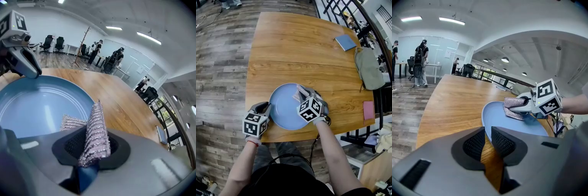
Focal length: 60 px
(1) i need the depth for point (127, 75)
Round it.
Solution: Around 290 centimeters.
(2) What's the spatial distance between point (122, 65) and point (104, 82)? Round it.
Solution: Around 388 centimeters.
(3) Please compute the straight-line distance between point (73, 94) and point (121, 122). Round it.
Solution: Around 18 centimeters.
